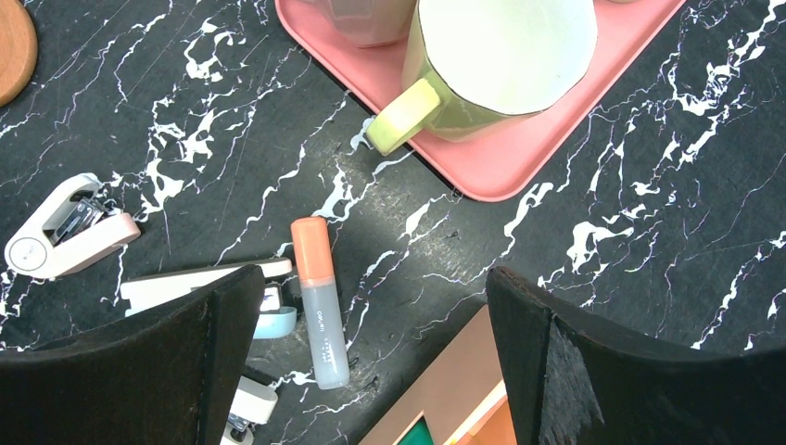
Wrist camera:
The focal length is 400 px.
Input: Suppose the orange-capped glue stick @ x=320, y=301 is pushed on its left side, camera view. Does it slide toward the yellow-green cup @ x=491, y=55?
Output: yes
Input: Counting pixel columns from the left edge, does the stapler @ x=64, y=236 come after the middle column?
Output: no
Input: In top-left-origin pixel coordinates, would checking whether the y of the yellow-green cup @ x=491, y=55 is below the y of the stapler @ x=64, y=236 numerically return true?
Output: yes
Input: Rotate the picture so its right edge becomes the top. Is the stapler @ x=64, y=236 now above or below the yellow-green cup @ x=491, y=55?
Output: below
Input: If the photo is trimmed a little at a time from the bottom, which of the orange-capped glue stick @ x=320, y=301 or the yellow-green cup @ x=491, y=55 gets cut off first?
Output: the orange-capped glue stick
